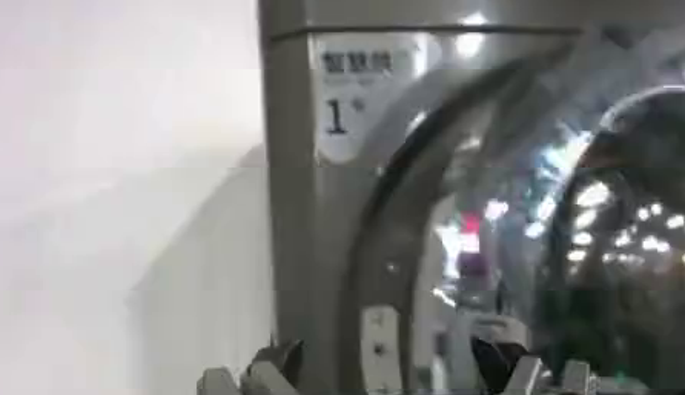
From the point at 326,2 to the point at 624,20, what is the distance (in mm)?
314

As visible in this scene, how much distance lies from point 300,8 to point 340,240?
0.225 m

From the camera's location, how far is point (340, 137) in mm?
478

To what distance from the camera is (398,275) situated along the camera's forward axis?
45.8 cm

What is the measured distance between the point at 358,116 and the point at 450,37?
122mm

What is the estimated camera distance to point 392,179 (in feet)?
1.547

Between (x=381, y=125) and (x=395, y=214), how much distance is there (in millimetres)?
85

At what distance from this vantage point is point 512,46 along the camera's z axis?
1.662 feet

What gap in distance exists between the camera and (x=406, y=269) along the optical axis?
459 millimetres

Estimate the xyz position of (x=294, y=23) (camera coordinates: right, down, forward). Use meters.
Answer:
(-0.045, -0.165, 0.500)

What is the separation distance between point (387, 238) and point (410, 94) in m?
0.140

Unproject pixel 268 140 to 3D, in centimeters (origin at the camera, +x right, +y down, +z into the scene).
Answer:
(-7.2, -5.4, 50.5)

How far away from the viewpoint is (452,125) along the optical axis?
0.483 metres

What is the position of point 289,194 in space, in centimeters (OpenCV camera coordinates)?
(-4.9, -0.2, 48.3)

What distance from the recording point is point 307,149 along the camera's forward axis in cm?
47.9

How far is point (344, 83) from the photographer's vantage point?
48.6 cm

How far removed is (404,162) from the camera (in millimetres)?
475

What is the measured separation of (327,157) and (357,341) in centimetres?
17.0
